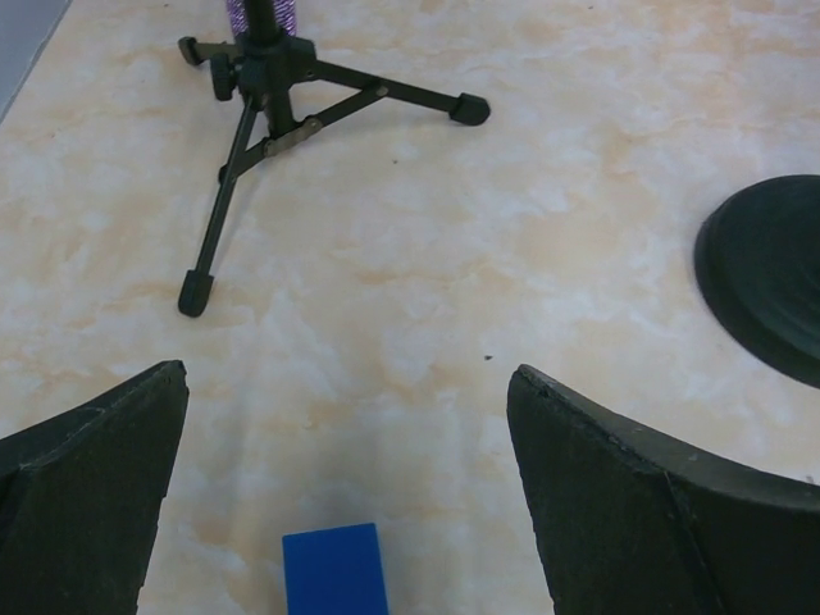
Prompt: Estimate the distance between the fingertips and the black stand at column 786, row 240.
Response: approx. 22.3 cm

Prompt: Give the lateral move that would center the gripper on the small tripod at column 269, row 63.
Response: 3.3 cm left

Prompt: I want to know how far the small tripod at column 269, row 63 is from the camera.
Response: approx. 25.0 cm

